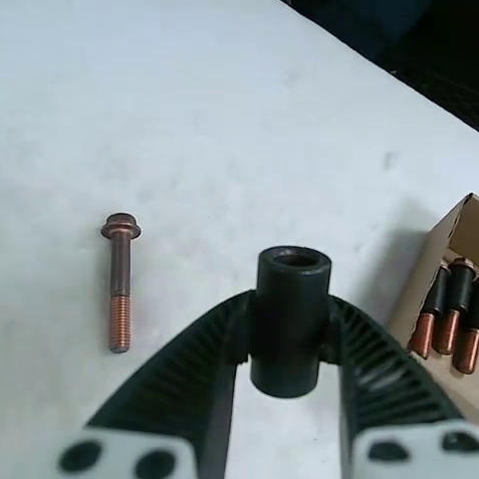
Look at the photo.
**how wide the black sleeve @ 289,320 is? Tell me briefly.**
2.1 centimetres or so.

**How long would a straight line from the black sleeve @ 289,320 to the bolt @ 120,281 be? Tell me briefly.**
Roughly 14.6 centimetres.

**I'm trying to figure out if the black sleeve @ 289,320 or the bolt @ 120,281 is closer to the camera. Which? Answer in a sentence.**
The black sleeve is the nearer one.

